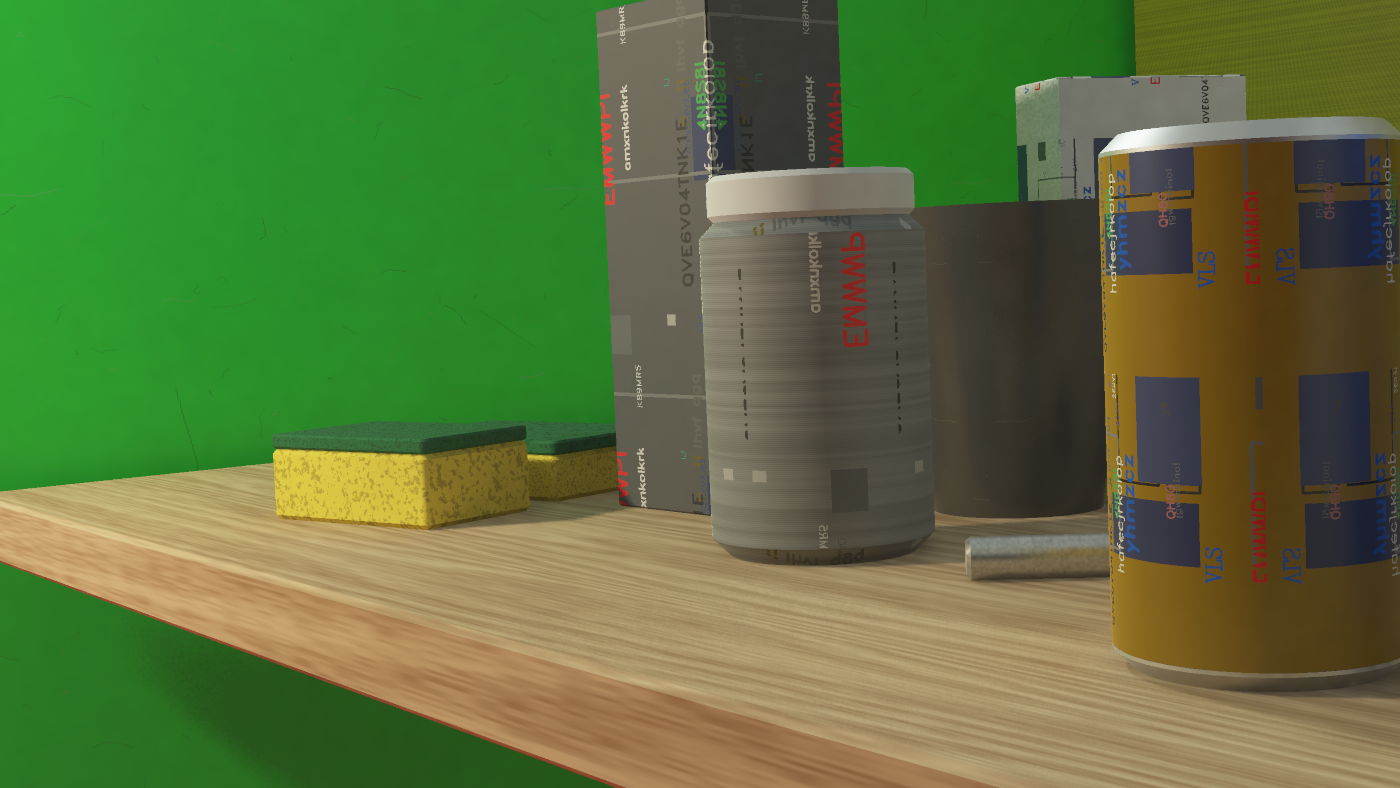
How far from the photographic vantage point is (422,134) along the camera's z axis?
1.066m

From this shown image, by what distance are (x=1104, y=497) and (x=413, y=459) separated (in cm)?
26.2

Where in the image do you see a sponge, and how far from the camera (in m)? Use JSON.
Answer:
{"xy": [401, 473], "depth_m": 0.706}

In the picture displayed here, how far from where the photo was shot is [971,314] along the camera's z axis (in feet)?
2.151

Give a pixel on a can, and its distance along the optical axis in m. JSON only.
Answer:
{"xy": [1253, 401], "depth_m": 0.385}

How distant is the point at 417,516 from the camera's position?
703 mm

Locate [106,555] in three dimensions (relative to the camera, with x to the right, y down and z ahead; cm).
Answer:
(-24.0, 6.5, 74.0)

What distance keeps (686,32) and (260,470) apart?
0.388m

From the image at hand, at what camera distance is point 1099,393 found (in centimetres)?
66.7

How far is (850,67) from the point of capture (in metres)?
1.259

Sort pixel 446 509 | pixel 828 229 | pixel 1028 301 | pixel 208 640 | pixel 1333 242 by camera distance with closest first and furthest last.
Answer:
pixel 1333 242 < pixel 828 229 < pixel 1028 301 < pixel 446 509 < pixel 208 640

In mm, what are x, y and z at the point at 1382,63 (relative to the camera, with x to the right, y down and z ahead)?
(466, -226, 1249)

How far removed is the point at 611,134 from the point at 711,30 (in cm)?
7.0

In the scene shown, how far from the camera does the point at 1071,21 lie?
4.556 feet

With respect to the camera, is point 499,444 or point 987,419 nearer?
point 987,419

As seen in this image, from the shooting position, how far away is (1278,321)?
38.3 cm

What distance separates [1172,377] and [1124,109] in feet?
1.389

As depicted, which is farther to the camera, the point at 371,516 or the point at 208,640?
the point at 208,640

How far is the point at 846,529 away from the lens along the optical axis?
0.575 m
